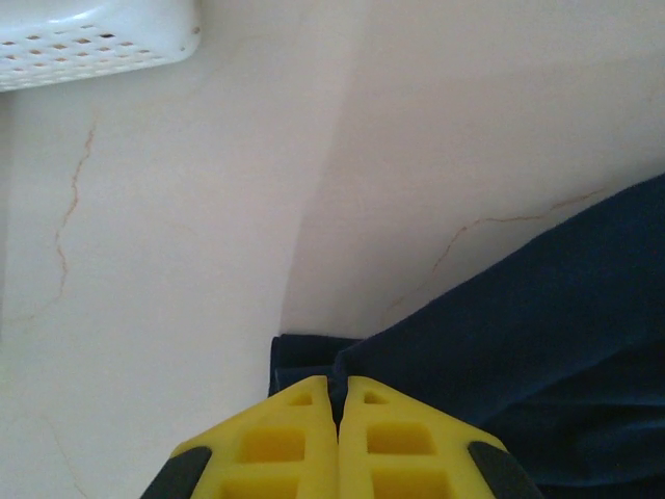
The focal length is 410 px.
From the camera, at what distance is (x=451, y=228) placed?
0.670ft

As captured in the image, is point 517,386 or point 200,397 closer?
point 517,386

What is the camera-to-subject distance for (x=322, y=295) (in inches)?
8.34

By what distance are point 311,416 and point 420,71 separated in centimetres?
18.4

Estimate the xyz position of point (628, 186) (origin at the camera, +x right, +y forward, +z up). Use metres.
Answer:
(0.142, 0.195, 0.030)

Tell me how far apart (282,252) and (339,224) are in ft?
0.109

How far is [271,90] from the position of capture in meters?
0.215

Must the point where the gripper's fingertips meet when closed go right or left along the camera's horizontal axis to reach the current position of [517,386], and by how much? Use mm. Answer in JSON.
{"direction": "right", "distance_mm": 81}

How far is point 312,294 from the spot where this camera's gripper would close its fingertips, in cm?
12.0

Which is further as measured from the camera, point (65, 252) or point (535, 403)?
point (65, 252)

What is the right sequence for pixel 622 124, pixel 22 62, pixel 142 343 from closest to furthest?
pixel 22 62 → pixel 622 124 → pixel 142 343

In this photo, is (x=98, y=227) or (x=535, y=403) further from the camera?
(x=98, y=227)

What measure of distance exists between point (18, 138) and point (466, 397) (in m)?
0.277

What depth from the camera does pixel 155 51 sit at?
187 millimetres

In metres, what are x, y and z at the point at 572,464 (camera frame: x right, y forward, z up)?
(0.115, 0.195, -0.104)

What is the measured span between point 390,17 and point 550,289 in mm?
156

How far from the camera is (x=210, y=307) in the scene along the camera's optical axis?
21.9cm

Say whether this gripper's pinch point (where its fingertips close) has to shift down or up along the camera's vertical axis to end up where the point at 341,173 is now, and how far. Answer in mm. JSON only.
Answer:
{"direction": "up", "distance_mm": 74}

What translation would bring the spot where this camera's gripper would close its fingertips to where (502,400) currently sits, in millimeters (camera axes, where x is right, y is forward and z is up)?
(74, 88, -33)

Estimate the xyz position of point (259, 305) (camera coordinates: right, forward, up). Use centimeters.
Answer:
(-3.9, 21.6, -3.0)

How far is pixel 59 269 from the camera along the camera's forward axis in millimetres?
229

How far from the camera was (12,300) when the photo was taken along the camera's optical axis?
0.763 ft

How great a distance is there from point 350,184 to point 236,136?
2.62 inches

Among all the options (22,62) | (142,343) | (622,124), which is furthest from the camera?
(142,343)

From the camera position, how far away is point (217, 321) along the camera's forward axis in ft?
0.717

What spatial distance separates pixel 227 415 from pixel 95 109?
7.24 inches

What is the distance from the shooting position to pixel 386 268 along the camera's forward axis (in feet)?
0.683
